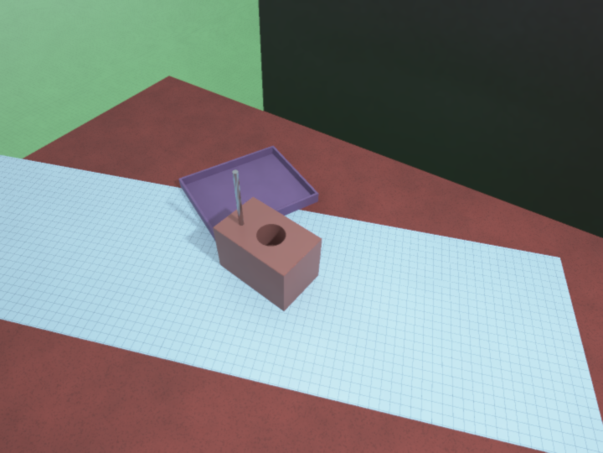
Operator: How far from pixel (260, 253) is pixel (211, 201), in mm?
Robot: 147 mm
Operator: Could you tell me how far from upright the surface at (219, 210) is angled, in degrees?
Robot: 90 degrees
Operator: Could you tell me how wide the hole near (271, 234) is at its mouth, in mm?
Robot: 27 mm
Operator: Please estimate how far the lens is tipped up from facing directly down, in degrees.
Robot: 42 degrees
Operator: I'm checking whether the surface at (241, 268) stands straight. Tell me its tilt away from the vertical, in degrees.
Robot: 0 degrees
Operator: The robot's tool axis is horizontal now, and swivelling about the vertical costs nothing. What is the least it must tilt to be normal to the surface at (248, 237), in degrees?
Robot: 90 degrees
